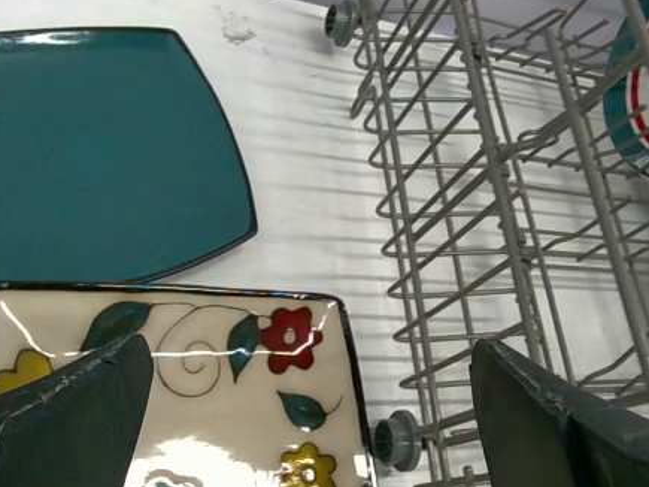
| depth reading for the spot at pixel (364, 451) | 33.8 cm |
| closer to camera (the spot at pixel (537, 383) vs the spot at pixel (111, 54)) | the spot at pixel (537, 383) |
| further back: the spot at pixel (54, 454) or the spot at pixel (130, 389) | the spot at pixel (130, 389) |
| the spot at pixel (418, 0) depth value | 50.9 cm |
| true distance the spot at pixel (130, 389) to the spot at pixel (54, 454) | 3.7 cm |
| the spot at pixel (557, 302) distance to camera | 44.9 cm |
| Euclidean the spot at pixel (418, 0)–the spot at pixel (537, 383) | 46.6 cm |
